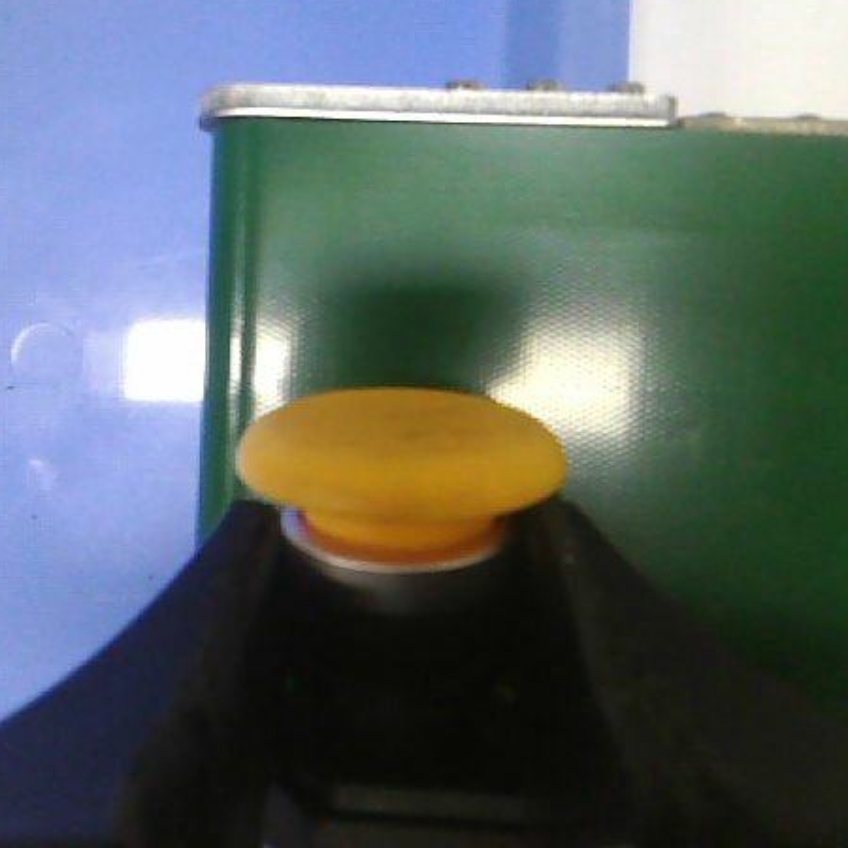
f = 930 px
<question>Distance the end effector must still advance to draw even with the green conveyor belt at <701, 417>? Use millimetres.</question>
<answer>approximately 37 millimetres</answer>
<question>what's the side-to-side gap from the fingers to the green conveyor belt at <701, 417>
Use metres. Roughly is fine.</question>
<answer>right by 0.05 metres</answer>
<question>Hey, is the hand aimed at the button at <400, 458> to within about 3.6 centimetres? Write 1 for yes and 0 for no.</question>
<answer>1</answer>
